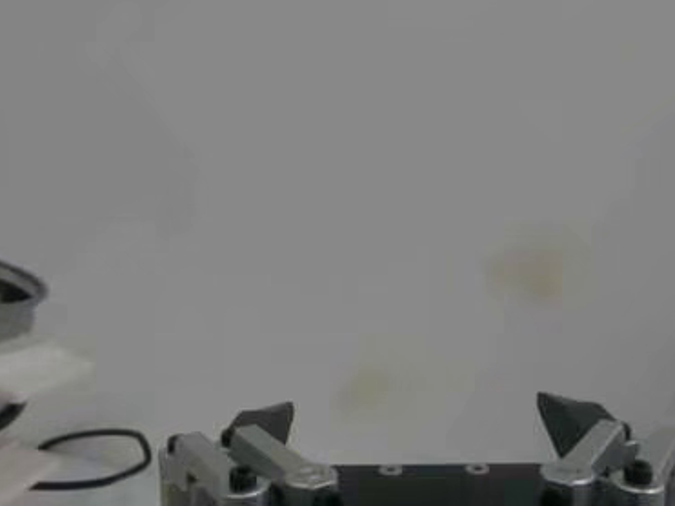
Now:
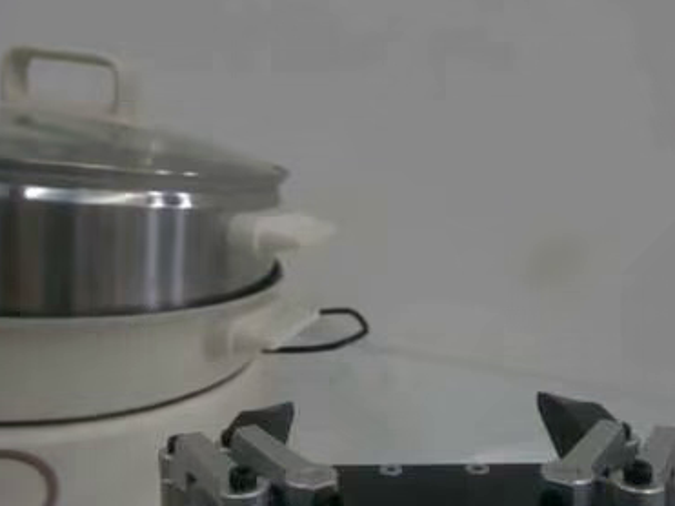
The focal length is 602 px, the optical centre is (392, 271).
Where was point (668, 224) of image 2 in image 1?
[472, 364]
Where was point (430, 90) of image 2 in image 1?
[249, 207]
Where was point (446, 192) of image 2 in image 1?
[256, 312]
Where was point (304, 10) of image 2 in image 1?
[124, 107]
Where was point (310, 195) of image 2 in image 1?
[105, 302]
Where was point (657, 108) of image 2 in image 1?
[467, 252]
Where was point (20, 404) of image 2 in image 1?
out of view
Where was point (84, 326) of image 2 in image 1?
out of view
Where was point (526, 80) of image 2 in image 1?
[346, 211]
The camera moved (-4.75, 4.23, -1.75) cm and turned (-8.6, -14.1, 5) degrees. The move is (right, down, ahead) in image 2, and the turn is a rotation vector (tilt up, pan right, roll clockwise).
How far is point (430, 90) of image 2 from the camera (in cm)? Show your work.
Match in image 1: (249, 207)
Lens distortion: small
With the camera's turn undone = (249, 207) rotated by (8.6, 14.1, -5) degrees = (389, 123)
Disparity in x = 389 - 430 = -41 px
Pixels from centre = 389 - 392 = -3 px
Depth = (focal length * move right - pixels from centre * move ahead) / disparity = (602 * (-4.75) - (-3) * (-1.75)) / (-41) = (-2859.5 - 5.25) / (-41) = -2864.75 / (-41) = 69.9 cm
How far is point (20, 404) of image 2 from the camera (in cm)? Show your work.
Match in image 1: out of view, so can't triangulate
Estimated depth ~ 28.7 cm
